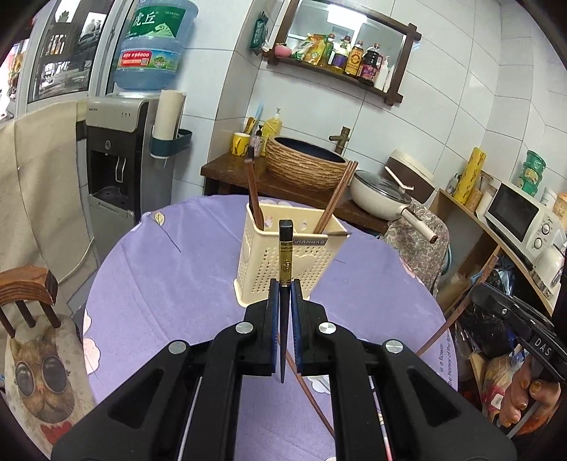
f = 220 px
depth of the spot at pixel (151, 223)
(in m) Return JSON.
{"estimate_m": 0.414}
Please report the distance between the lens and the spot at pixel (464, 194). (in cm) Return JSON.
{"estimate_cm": 95.1}
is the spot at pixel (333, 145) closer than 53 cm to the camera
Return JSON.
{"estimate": false}
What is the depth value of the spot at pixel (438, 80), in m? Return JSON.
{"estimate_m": 0.813}
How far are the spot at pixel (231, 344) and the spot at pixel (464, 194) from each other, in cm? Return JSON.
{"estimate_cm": 142.5}
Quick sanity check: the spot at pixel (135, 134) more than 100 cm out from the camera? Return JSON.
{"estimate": false}
